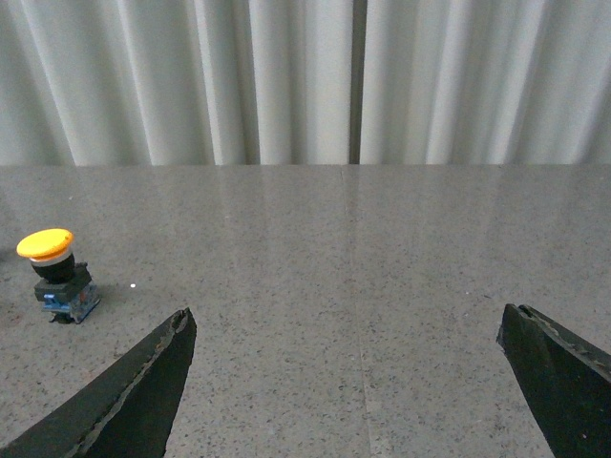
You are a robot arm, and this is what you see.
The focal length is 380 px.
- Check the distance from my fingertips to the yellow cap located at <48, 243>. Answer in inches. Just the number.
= 11.5
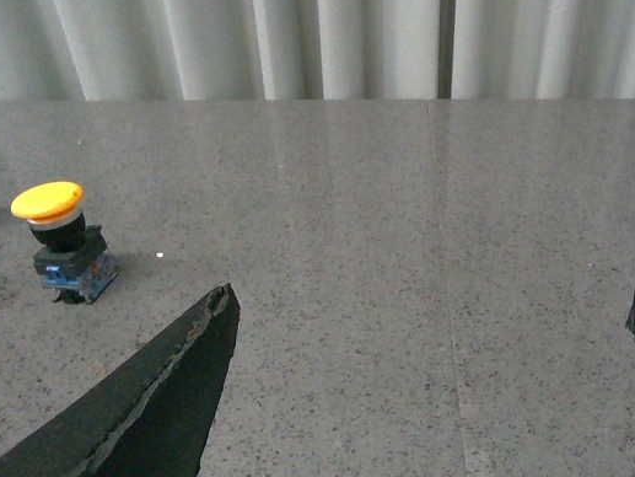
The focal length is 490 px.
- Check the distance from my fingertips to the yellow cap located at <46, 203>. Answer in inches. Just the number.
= 11.4
